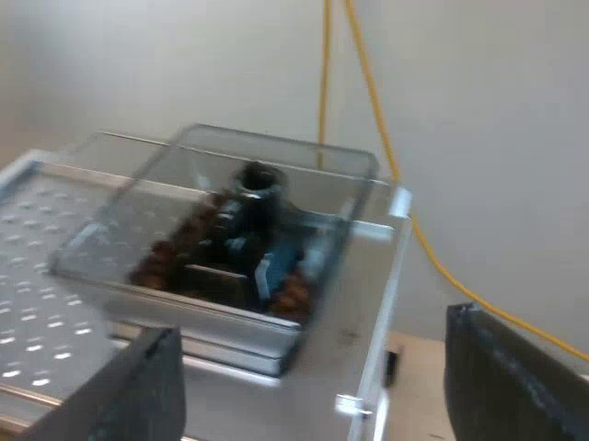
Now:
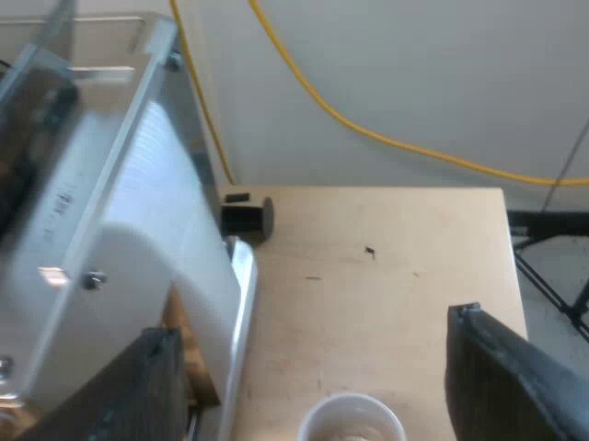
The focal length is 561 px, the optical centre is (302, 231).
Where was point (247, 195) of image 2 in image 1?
hidden
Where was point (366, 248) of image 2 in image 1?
hidden
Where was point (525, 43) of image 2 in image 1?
out of view
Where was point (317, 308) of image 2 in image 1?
out of view
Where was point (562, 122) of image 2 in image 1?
out of view
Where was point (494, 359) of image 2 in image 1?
on the gripper
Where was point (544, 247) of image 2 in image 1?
out of view
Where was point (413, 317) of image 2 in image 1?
out of view
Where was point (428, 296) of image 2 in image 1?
out of view
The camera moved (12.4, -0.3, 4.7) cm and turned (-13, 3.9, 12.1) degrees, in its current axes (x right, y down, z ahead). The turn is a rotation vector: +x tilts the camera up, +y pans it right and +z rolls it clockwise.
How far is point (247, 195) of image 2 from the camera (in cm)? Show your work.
Match in image 1: hidden, so can't triangulate
Estimated depth: about 70.8 cm
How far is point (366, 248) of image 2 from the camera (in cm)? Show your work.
Match in image 1: hidden, so can't triangulate
Estimated depth: about 65.4 cm
